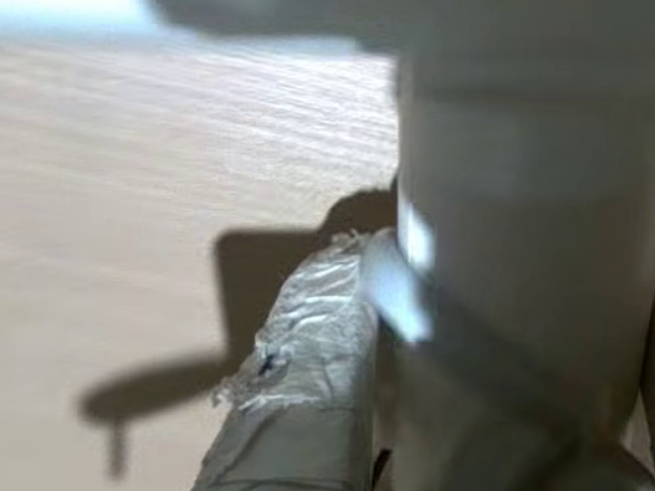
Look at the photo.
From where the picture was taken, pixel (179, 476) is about 18.5 centimetres away.
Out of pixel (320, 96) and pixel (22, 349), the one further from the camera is pixel (22, 349).
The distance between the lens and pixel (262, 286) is 16.5 centimetres.
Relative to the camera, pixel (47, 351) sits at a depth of 17.6 centimetres.
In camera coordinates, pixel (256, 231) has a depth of 16.0 centimetres.
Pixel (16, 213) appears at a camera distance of 16.5 centimetres.
